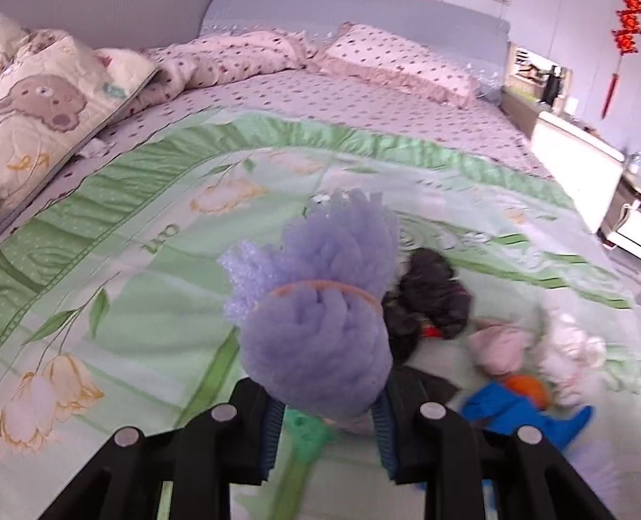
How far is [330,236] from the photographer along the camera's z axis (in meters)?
0.094

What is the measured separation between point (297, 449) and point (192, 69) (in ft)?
3.667

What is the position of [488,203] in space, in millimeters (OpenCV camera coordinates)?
(290, -99, 507)

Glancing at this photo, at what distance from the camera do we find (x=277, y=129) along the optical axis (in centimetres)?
68.4

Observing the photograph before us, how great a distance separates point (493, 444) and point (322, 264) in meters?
0.068

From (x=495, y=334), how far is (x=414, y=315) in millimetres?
77

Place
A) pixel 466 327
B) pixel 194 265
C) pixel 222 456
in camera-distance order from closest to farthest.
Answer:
1. pixel 222 456
2. pixel 466 327
3. pixel 194 265

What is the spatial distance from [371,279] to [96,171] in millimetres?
587

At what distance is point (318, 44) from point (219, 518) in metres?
1.952

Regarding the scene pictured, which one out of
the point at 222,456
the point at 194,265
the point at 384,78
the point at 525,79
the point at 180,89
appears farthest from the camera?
the point at 525,79

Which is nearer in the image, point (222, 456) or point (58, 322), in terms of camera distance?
point (222, 456)

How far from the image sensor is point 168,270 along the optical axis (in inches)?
12.40

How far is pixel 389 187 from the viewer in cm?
51.8

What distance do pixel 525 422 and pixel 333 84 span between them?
1349mm

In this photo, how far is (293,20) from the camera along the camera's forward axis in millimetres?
1609

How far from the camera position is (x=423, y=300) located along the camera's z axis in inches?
10.97

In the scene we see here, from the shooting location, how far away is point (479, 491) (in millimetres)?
47

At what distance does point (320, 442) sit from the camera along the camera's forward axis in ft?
0.632

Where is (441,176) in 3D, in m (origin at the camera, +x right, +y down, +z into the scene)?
(0.230, -0.160, 0.579)

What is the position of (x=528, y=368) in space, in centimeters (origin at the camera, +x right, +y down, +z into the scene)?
(19.3, 9.9, 24.6)

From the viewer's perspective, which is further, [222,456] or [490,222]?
[490,222]

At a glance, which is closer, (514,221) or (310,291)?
(310,291)

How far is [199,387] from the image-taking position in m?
0.224
